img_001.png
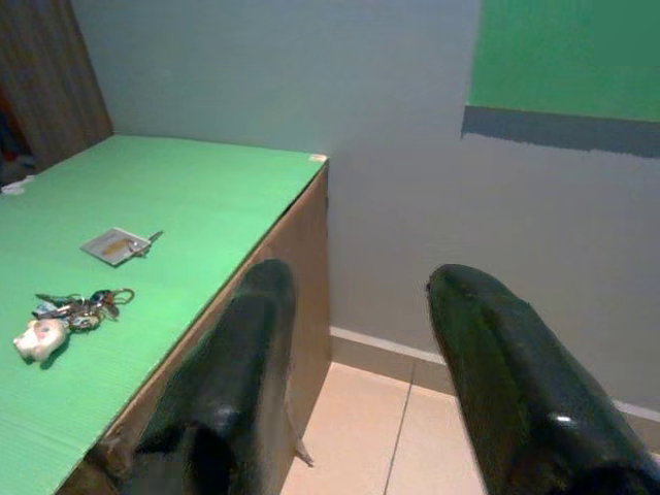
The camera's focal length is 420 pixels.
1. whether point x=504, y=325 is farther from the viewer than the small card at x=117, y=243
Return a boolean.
false
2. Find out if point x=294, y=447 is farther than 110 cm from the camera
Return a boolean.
false
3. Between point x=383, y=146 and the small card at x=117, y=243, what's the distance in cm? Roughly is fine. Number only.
40
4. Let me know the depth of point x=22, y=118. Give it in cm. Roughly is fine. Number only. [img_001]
110
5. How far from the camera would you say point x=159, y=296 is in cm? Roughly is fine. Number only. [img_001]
42
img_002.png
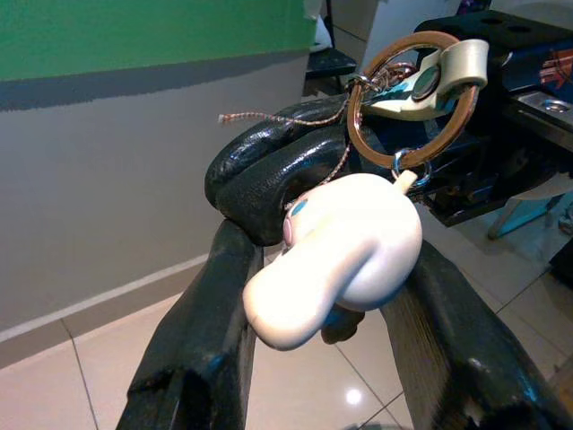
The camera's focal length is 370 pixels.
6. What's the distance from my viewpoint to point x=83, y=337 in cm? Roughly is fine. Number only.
85
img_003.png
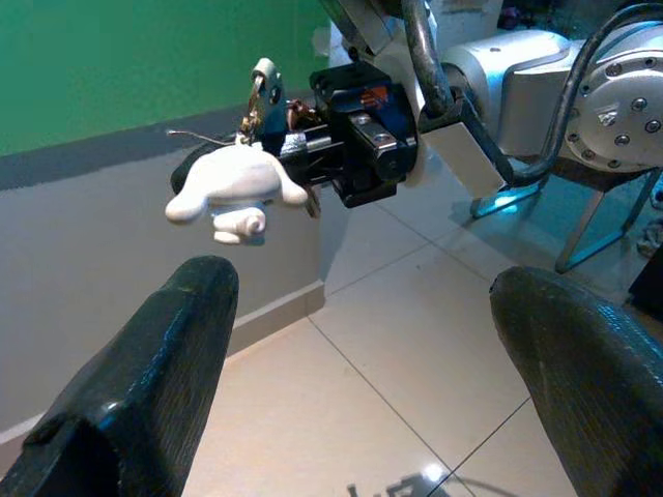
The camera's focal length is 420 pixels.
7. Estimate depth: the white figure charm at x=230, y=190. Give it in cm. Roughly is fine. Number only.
15
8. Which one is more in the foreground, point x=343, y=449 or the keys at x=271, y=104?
keys at x=271, y=104
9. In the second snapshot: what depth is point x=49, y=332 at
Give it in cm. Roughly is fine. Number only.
79
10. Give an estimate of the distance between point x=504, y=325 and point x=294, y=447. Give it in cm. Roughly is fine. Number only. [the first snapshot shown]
83
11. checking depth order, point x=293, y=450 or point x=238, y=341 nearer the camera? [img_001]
point x=238, y=341
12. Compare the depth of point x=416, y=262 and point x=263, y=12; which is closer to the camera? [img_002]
point x=416, y=262
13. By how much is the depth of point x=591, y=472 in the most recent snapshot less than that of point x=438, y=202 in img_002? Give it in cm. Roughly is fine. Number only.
6
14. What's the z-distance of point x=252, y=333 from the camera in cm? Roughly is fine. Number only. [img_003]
101
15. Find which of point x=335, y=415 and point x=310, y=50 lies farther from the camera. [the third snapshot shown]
point x=335, y=415
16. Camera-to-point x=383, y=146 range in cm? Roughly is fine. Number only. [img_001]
66
